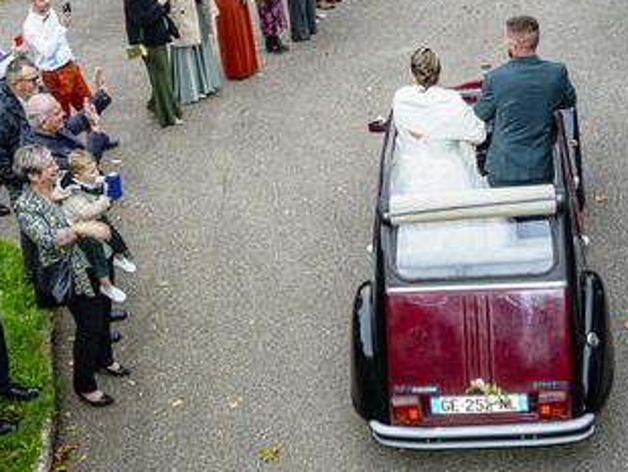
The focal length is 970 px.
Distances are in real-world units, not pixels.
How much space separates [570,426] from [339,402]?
191 centimetres

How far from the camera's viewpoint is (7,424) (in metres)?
7.59

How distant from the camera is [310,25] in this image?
14168 mm

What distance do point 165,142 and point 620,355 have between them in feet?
20.7

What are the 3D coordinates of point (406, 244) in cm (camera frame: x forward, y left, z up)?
(667, -64, -6)

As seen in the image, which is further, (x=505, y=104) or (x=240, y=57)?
(x=240, y=57)

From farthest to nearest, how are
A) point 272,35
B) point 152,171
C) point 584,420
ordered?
point 272,35
point 152,171
point 584,420

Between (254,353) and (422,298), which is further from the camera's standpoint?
(254,353)

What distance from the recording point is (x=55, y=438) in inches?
299

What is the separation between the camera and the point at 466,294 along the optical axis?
20.8 feet

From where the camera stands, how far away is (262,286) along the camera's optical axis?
29.3 ft

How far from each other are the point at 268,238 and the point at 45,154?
3.06 metres

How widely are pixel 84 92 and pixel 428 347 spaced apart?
22.1 feet

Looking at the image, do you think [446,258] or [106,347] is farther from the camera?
[106,347]

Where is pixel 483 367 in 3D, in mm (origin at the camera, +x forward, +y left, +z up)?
(6332, -1115, -868)

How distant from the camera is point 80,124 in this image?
360 inches

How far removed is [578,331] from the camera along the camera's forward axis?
20.7 ft

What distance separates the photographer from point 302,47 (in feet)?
45.9

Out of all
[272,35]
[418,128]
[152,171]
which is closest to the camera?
[418,128]

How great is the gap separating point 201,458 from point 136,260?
9.48 feet

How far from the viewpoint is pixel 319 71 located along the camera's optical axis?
13126mm

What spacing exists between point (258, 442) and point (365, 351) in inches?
47.6

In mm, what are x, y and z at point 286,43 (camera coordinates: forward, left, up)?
(14168, 390, 2813)
